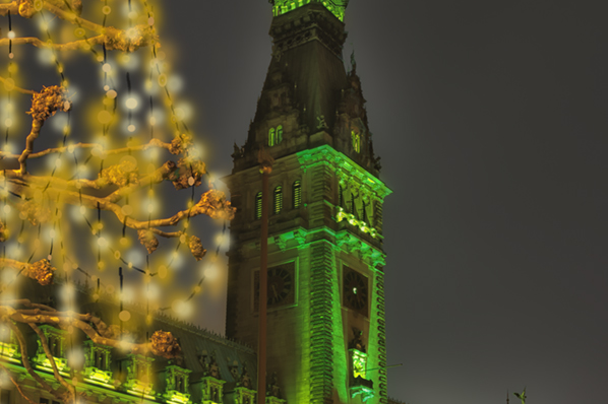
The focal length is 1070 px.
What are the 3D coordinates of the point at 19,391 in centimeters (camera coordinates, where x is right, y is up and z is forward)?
(-350, -236, 1352)

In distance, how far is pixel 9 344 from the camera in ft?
201

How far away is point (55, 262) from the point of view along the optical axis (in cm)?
1258

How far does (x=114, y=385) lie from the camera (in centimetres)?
6816

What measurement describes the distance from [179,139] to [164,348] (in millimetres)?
2567

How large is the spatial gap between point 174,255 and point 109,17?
9.38 ft

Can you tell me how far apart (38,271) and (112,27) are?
2.91 metres

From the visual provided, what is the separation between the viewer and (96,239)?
12386 mm

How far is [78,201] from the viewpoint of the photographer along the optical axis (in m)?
12.5

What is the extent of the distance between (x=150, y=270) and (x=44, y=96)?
7.94 ft

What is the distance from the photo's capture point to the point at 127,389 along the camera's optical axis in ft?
228

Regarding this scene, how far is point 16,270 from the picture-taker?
12511mm

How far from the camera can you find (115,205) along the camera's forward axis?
12713 mm

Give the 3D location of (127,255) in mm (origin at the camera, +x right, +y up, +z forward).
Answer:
(-2044, -637, 12755)

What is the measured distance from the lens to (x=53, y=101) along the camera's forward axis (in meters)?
11.7

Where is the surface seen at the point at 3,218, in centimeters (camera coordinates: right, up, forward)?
(-338, -21, 1253)
